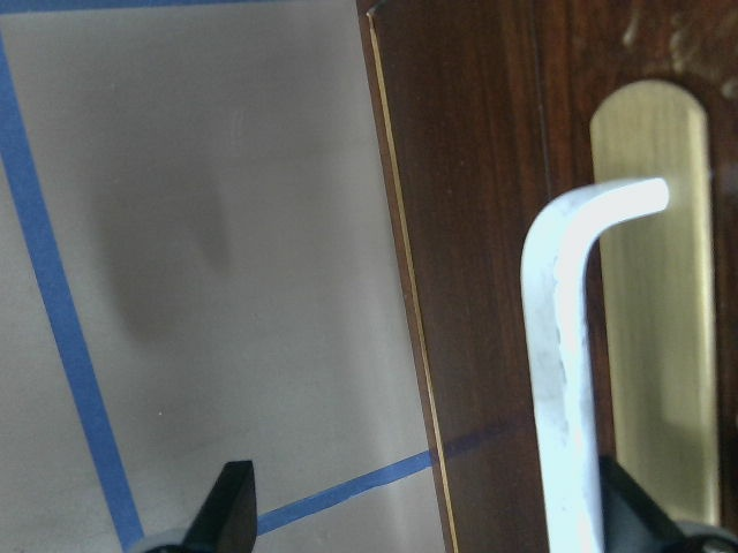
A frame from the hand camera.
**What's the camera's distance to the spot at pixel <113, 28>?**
21 cm

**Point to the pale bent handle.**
<560, 347>

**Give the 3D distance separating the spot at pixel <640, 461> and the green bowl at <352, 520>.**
not visible

